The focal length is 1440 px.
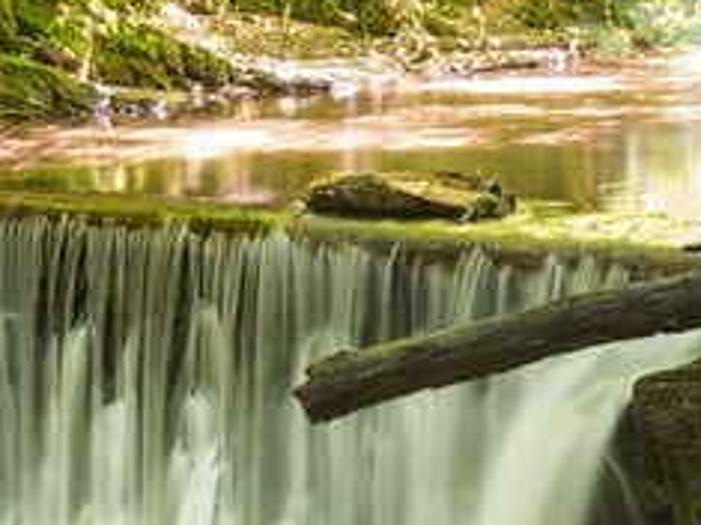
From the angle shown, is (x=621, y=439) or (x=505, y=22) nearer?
(x=621, y=439)

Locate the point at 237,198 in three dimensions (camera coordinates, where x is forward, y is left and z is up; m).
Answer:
(9.77, 0.73, 0.42)

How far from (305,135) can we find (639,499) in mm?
7998

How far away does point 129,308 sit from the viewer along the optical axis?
8764 millimetres

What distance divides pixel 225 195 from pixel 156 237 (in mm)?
1327

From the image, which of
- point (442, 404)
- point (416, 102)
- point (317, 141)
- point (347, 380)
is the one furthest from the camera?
point (416, 102)

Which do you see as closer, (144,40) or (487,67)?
(144,40)

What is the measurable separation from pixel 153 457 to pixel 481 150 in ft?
15.9

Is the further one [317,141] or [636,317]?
[317,141]

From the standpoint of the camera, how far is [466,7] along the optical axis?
23948 mm

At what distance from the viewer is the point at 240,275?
8.31 m

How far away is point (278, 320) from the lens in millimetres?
8125

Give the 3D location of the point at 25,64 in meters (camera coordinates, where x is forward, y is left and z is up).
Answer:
(15.20, 3.23, 2.00)

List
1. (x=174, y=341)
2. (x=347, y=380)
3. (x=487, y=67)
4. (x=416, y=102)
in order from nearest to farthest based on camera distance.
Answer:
(x=347, y=380)
(x=174, y=341)
(x=416, y=102)
(x=487, y=67)

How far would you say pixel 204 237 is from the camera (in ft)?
27.9

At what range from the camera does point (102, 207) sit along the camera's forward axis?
361 inches

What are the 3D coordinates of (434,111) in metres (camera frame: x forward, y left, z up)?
(15.58, -0.92, 1.62)

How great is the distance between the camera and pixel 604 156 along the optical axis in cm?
1169

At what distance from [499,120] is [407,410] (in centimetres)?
777

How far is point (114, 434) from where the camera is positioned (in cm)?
863

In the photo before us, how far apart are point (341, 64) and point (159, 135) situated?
6.25 m

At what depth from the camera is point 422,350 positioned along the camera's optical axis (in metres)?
5.44

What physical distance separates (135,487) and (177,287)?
1.16 m
